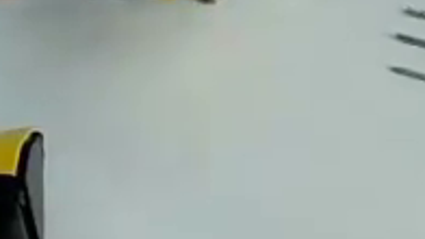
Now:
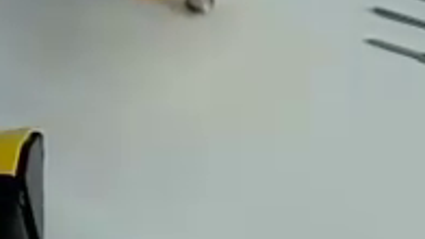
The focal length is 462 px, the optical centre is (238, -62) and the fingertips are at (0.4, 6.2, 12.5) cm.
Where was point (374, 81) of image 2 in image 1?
[396, 107]
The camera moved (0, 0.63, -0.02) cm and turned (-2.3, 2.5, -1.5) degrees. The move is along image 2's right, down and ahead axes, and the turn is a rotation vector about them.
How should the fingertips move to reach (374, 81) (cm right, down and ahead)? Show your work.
Match in image 1: (396, 107)
Lens distortion: too large to triangulate
Depth by eye ~ 22.7 cm
Right of the camera ~ 7.1 cm
Down from the camera ~ 7.5 cm
From the fingertips = (right, down, depth) - fingertips = (7.1, 7.5, 22.7) - (0.4, 6.2, 12.5) = (6.7, 1.3, 10.2) cm
Is that point where the fingertips would close? no
